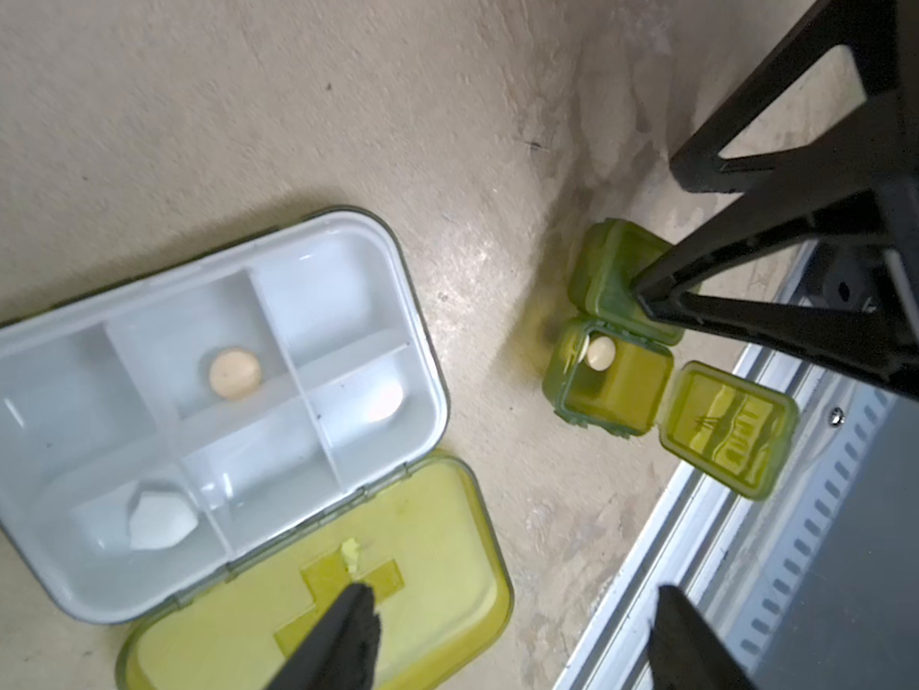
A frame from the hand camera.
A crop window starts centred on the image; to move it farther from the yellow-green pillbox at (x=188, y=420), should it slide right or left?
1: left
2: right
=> 2
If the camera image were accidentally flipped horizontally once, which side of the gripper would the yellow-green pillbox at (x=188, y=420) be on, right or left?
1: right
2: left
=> 1
